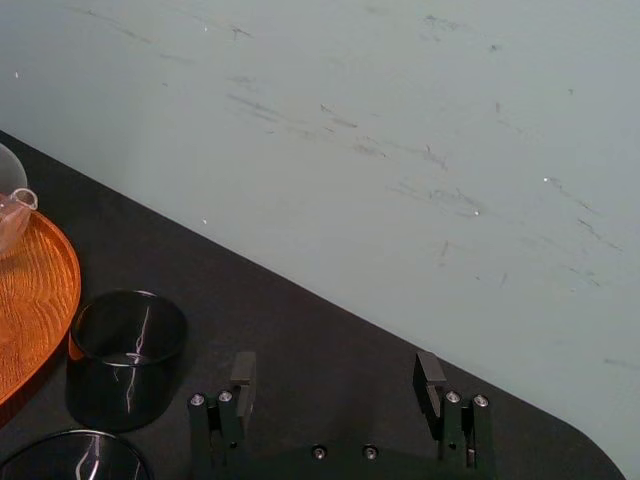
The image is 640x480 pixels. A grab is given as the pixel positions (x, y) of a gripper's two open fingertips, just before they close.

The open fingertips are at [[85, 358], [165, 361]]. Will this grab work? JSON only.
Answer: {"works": false, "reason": "too_narrow"}

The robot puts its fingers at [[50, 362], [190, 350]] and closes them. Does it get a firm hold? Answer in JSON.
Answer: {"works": true}

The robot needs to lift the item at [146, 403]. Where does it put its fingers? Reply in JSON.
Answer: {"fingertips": [[45, 356], [197, 363]]}

